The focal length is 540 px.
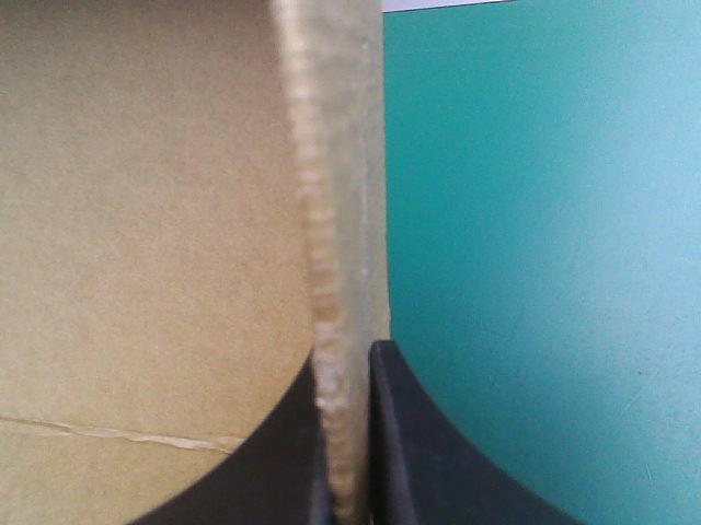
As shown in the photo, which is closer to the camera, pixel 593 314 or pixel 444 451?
pixel 444 451

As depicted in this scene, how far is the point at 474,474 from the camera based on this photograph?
0.07 m

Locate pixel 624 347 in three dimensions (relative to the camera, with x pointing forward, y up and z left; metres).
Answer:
(0.341, -0.069, -0.172)

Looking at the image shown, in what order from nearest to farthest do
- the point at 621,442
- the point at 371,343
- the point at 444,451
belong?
1. the point at 444,451
2. the point at 371,343
3. the point at 621,442

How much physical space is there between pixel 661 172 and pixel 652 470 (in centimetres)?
19.2

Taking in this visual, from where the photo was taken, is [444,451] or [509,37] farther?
[509,37]

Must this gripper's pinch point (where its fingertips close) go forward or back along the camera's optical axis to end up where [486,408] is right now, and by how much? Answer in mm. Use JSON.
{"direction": "forward", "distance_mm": 243}

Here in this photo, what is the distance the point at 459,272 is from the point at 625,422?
0.478ft

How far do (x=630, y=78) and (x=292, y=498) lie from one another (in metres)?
0.43

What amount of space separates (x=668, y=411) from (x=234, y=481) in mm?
327

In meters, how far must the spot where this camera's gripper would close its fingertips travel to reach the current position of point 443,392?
0.28

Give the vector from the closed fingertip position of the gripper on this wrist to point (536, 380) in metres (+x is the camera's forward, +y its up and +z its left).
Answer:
(0.236, -0.062, -0.121)

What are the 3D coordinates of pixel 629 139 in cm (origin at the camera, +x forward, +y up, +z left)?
(39.0, 7.0, -20.0)

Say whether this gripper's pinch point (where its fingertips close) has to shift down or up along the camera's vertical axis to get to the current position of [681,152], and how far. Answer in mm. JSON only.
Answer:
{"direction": "up", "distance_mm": 89}

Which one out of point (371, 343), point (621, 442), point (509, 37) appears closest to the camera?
point (371, 343)

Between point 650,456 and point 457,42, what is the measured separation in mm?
368

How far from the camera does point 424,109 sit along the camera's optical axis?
490 millimetres

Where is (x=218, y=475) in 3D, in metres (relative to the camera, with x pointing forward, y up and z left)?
(0.069, -0.030, 0.017)

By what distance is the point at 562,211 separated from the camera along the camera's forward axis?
1.292ft

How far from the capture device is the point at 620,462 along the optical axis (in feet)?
1.04

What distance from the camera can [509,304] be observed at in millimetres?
386

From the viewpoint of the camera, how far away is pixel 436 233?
0.43 meters

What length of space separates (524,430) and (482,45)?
0.33m

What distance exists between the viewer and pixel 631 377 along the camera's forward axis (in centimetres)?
33.2

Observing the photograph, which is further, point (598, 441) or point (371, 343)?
point (598, 441)

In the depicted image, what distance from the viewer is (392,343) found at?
0.383 feet

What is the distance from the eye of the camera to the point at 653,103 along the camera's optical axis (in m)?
0.39
